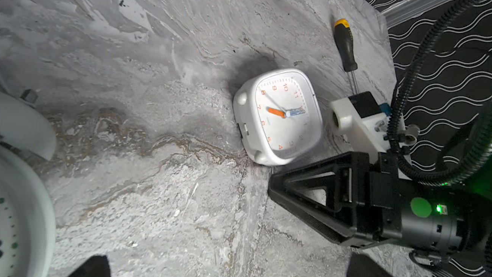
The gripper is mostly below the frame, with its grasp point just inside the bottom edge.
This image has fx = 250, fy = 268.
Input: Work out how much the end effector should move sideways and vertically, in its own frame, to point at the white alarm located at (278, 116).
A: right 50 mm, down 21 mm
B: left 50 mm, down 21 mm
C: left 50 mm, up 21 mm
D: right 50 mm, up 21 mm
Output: A
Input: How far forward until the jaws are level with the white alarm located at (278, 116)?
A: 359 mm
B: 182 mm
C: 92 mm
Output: B
